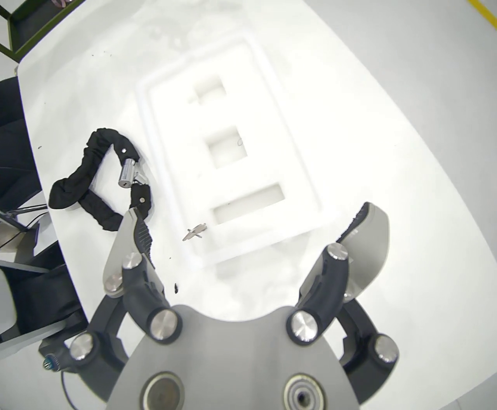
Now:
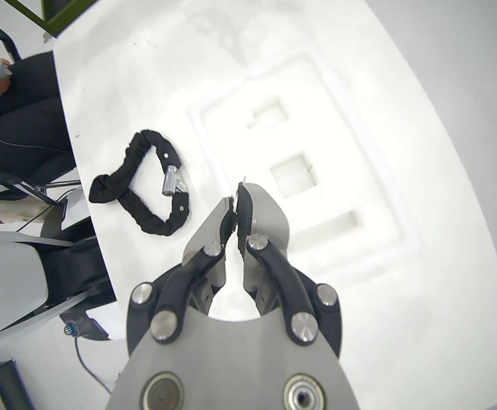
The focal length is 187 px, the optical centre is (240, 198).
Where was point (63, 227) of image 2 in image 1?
[35, 253]
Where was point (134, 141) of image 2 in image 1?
[91, 140]
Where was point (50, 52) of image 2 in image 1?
[15, 77]
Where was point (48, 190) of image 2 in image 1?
[19, 216]
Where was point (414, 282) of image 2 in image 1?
hidden
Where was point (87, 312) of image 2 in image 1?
[66, 342]
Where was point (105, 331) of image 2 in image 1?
hidden
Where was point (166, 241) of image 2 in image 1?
hidden
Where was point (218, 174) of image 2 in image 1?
[177, 162]
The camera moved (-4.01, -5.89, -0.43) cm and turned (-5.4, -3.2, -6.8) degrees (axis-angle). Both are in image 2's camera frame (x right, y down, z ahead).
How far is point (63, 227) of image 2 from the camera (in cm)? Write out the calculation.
Same point in image 1: (35, 253)
Lens distortion: too large to triangulate
Depth by eye ~ 66.7 cm
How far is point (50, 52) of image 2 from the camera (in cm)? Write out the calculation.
Same point in image 1: (15, 77)
Lens distortion: too large to triangulate
Depth by eye ~ 49.1 cm
